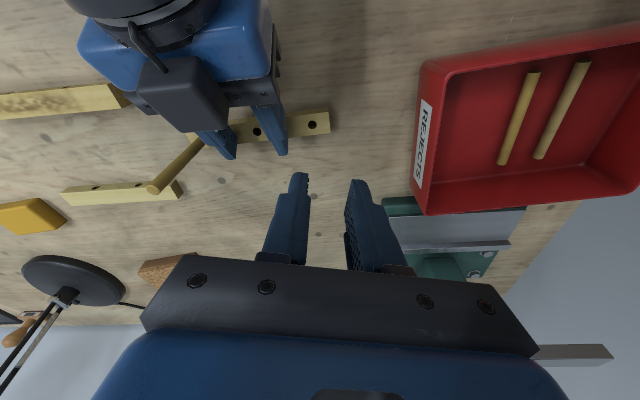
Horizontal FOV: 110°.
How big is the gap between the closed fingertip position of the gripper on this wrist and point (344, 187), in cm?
15.8

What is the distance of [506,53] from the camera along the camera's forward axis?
17.8 cm

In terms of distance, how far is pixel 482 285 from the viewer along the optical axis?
0.229 feet

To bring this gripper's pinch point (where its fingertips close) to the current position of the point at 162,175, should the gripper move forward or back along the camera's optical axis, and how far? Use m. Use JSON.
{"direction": "forward", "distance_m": 0.029}

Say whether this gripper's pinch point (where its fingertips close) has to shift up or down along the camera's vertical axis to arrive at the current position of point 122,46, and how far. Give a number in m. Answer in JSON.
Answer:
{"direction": "up", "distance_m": 0.072}

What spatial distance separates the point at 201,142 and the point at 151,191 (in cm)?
8.2

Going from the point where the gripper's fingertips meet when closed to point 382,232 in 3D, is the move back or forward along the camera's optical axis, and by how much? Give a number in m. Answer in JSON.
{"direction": "back", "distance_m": 0.052}

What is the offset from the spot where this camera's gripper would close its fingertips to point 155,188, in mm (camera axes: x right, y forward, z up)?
(-131, 19, 5)

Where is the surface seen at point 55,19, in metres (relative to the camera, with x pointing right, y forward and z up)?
(-0.233, 0.199, 0.159)

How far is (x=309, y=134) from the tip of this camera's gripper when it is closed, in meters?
0.12

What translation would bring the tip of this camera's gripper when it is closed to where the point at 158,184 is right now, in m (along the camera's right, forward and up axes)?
(-0.130, 0.022, 0.008)

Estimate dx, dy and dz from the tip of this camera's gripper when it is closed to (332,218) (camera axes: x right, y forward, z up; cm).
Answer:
(1.4, 19.2, -3.2)

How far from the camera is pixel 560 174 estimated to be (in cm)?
27.1

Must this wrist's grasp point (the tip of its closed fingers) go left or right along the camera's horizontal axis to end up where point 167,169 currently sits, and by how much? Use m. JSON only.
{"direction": "left", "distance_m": 0.133}

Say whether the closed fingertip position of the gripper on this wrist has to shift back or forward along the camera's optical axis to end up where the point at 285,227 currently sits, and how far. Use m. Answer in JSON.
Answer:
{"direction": "back", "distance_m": 0.059}

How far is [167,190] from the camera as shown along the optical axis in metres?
0.30

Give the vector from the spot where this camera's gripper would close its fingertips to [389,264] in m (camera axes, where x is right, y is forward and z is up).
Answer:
(0.021, -0.070, -0.028)

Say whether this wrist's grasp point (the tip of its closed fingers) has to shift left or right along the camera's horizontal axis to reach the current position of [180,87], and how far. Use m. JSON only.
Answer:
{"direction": "left", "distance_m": 0.073}
